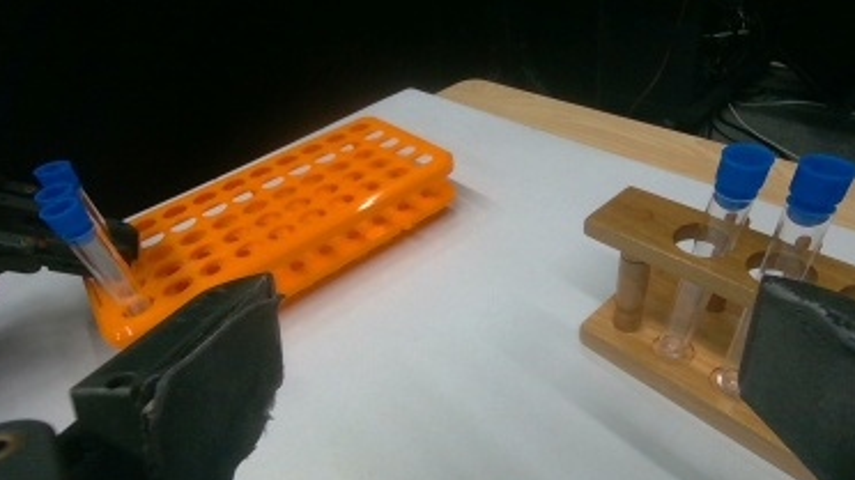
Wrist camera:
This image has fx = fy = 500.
Q1. Would the centre of the photo get closer to the blue-capped test tube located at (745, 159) if the blue-capped test tube were nudged slightly rightward?
A1. no

Q2. Does the blue-capped test tube fall inside the left half of the frame?
A2. no

Q3. The orange rack located at (293, 217) would linger in the frame longest under a pan in which direction, left or right?
A3. left

